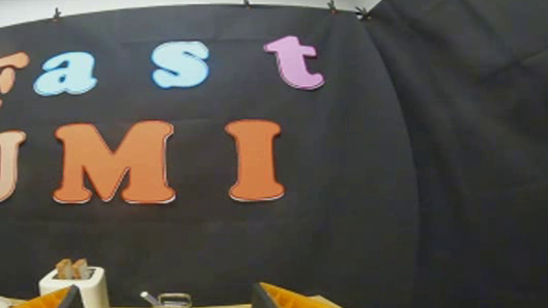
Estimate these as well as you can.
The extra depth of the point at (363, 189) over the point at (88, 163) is 18.3 centimetres.
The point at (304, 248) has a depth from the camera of 99.9 centimetres.
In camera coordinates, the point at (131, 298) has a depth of 84.8 centimetres.
